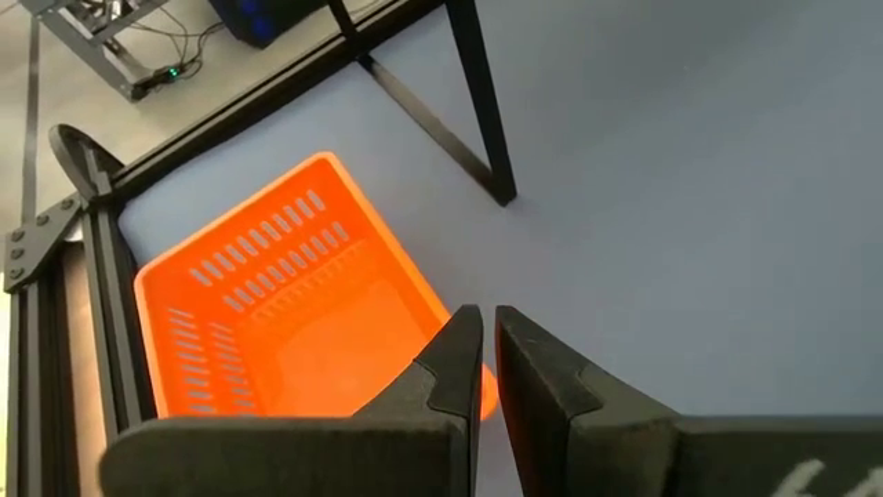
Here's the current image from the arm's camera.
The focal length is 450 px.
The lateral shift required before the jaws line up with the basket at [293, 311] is 9 cm to the left.
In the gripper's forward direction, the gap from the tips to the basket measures 12 cm.
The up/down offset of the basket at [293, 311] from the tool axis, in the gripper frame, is 6 cm down.
